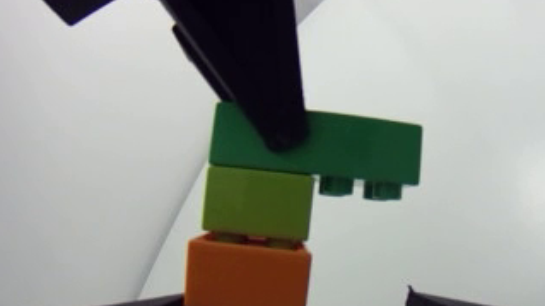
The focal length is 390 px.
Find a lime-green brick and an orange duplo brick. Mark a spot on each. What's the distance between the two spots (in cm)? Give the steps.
Lime-green brick: at (258, 202), depth ≈ 10.8 cm
Orange duplo brick: at (246, 279), depth ≈ 10.0 cm
Difference in the image plane ≈ 2.0 cm
Depth difference = 10.8 − 10.0 = 0.8 cm
Straight-line distance = √(difference in the image plane² + depth difference²) = √(2.0² + 0.8²) = 2.2 cm
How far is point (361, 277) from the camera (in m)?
0.326
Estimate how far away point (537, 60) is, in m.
0.303
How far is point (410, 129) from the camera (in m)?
0.110
